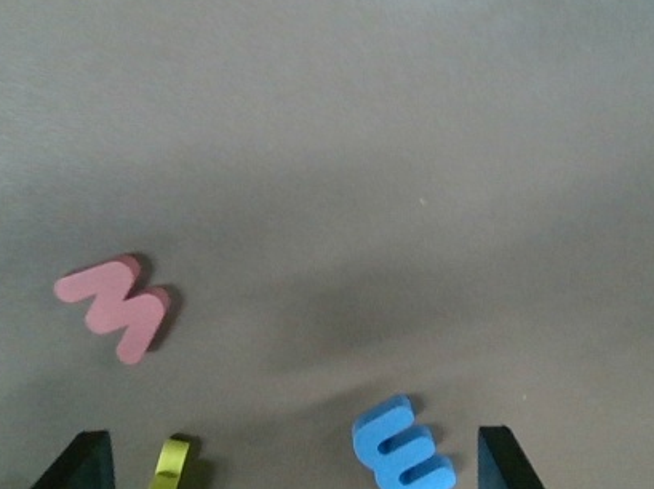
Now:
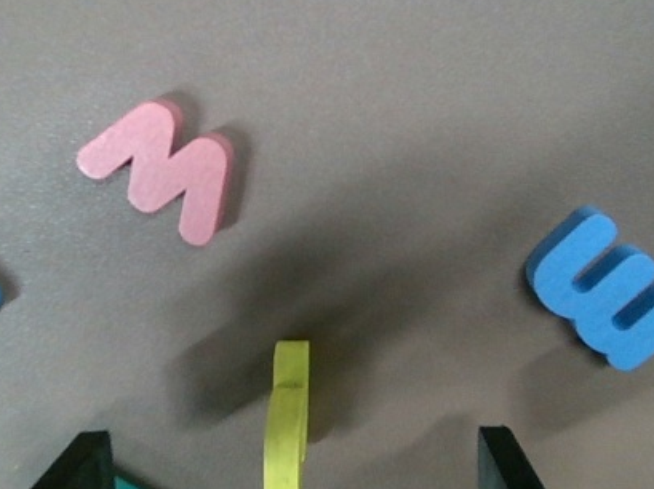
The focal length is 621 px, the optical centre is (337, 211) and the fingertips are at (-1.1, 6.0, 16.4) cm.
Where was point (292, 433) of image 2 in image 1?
out of view
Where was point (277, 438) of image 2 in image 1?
out of view
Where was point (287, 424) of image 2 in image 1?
out of view
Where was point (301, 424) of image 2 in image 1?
out of view
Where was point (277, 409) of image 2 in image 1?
out of view
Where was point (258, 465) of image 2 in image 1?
out of view
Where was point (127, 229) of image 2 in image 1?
[78, 339]
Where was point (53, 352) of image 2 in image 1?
out of view
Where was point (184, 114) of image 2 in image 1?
[141, 270]
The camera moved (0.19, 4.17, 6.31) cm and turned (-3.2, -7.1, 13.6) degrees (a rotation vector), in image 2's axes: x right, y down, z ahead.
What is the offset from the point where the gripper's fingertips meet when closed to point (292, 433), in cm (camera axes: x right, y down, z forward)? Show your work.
Same point in image 1: out of view, so can't triangulate
Depth ≈ 14.3 cm
Right of the camera = (x − centre x) × depth ÷ focal length = (292 − 337) × 14.3 ÷ 621 = -1.0 cm
Down from the camera = (y − centre y) × depth ÷ focal length = (433 − 211) × 14.3 ÷ 621 = 5.1 cm
From the fingertips = (right, down, depth) − fingertips = (-1.0, 5.1, 14.3) − (-1.1, 6.0, 16.4) = (0.1, -0.9, -2.1) cm
Between the fingers? maybe
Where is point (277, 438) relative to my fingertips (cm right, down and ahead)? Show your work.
Same point in image 1: out of view, so can't triangulate
Depth ≈ 14.4 cm
Right of the camera = (x − centre x) × depth ÷ focal length = (277 − 337) × 14.4 ÷ 621 = -1.4 cm
Down from the camera = (y − centre y) × depth ÷ focal length = (438 − 211) × 14.4 ÷ 621 = 5.3 cm
From the fingertips = (right, down, depth) − fingertips = (-1.4, 5.3, 14.4) − (-1.1, 6.0, 16.4) = (-0.3, -0.7, -2.0) cm
Between the fingers? yes
